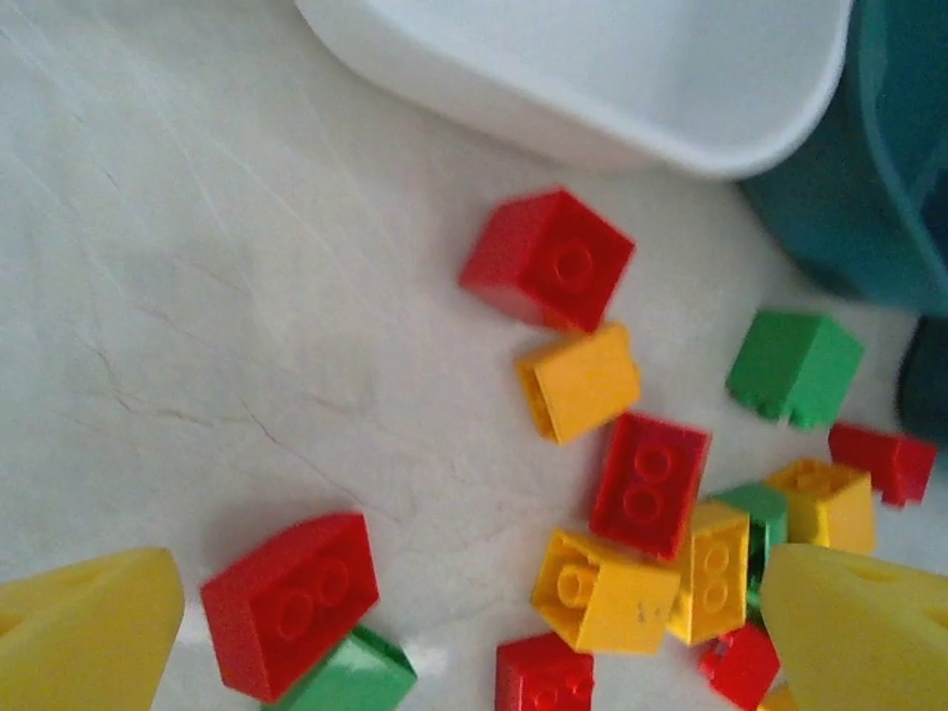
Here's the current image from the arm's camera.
Calling sorted(objects, key=lambda o: o.y) on pixel coordinates with y pointing down, which is last, the yellow brick at [581, 381] or the red lego at [294, 596]?
=> the red lego
With zero at the image's left edge, would a horizontal ruler reading at the red lego at [294, 596] exceed one at the yellow brick at [581, 381]?
=> no
A pointer held at the red lego at [294, 596] should indicate the yellow brick at [581, 381]. Which way in the image does it aim horizontally, left or right?
=> right
A horizontal line sweeps up the photo from the bottom edge. Which of the red lego at [294, 596] or the yellow brick at [581, 381] does it touch first?
=> the red lego
